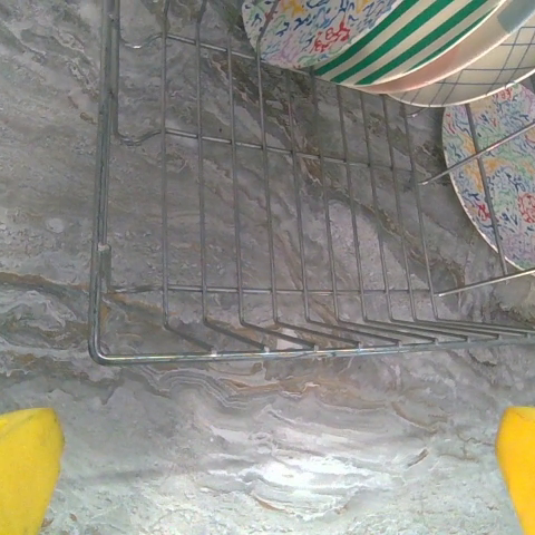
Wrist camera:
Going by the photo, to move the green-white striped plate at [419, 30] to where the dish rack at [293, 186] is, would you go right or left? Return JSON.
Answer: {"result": "left"}
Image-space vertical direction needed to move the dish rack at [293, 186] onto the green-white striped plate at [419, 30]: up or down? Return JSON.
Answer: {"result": "up"}
